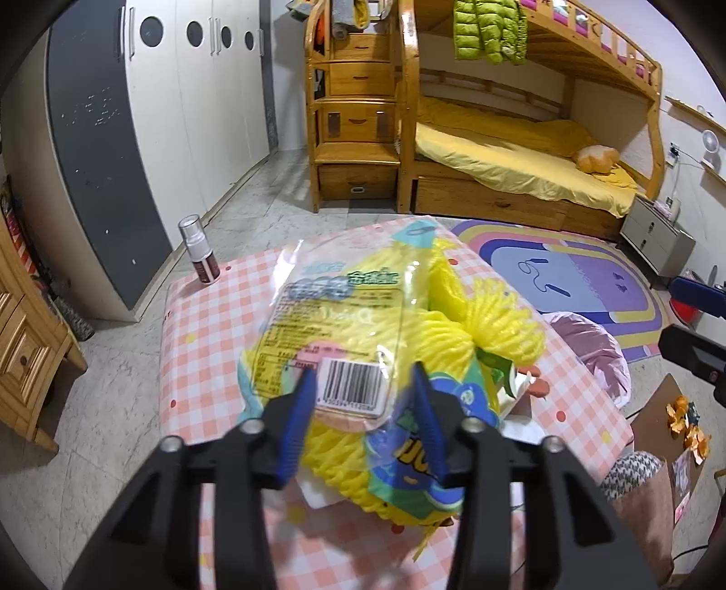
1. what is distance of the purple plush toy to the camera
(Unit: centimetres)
not found
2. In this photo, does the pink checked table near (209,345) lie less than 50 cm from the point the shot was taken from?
yep
